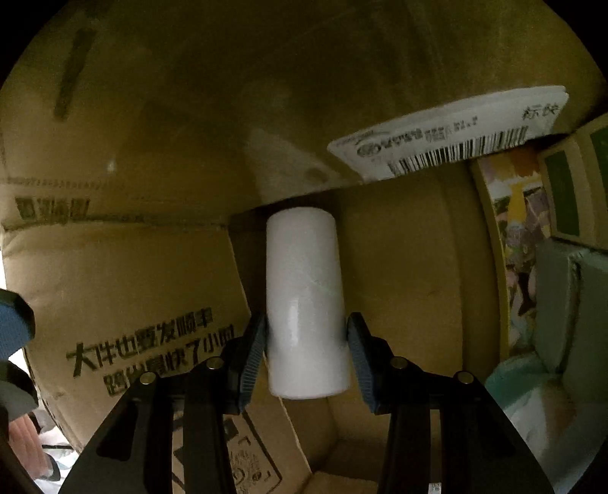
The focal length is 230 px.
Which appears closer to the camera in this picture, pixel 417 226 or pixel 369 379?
pixel 369 379

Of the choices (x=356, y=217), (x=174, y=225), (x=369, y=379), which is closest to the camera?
(x=369, y=379)

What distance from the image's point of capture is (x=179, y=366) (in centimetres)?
9.3

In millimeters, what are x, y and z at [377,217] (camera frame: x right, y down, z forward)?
(48, -24, 140)

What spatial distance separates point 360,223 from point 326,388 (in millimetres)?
101

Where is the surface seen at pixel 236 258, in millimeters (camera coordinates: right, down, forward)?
(-38, 2, 138)

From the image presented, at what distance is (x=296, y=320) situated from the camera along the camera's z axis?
0.364ft

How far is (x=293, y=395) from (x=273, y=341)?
1.19 inches

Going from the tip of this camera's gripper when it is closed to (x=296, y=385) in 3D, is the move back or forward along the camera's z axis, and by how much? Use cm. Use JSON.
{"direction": "back", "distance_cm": 2.6}

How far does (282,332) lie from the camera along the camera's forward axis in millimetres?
112

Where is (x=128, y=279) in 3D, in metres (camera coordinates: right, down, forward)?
(-0.076, 0.010, 0.083)

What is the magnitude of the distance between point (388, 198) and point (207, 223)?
108 mm

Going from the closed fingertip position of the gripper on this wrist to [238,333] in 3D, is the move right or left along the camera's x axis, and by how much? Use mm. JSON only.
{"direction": "left", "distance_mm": 37}

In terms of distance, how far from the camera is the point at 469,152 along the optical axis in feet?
0.198

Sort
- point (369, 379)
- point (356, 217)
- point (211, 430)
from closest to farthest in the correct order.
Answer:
point (211, 430) < point (369, 379) < point (356, 217)

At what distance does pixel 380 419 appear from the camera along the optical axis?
158 millimetres

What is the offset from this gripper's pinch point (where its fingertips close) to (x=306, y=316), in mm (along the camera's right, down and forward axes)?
(2, -7, -18)

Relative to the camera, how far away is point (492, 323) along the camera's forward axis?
4.12 inches

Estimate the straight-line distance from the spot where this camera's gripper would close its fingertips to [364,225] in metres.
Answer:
0.071

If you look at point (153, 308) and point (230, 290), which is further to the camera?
point (230, 290)

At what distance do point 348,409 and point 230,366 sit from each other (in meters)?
0.150

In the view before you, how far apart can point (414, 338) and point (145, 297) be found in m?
0.158

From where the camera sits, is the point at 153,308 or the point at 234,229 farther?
the point at 234,229

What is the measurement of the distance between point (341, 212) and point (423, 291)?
2.92 inches

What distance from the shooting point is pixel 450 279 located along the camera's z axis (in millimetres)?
120

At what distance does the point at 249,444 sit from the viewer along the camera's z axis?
104mm

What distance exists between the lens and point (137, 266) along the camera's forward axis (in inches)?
3.45
